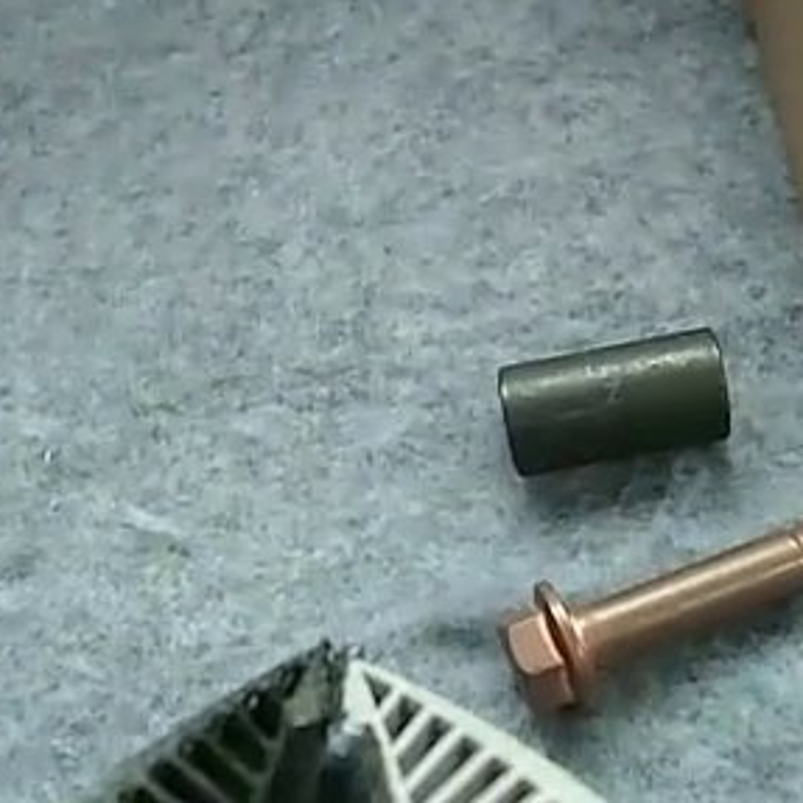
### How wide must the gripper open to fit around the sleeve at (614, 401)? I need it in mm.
18 millimeters

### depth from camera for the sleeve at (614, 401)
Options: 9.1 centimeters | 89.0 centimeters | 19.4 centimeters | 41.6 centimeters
19.4 centimeters

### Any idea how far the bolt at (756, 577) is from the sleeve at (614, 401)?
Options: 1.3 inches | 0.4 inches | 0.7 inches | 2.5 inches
1.3 inches

